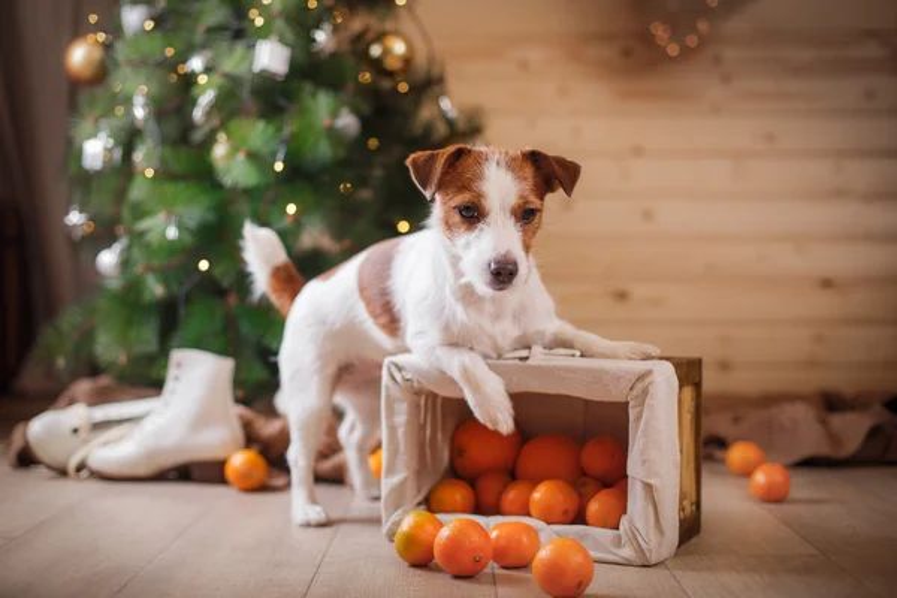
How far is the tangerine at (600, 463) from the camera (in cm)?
221.9
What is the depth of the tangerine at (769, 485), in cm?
256.2
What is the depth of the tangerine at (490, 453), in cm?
232.4
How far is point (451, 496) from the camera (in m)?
2.23
